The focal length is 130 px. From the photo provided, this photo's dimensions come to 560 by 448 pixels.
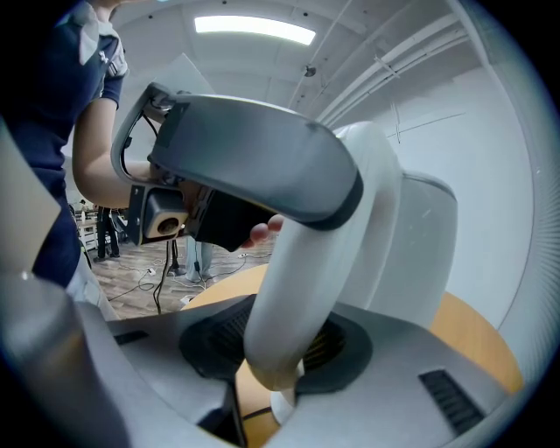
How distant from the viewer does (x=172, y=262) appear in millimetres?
1566
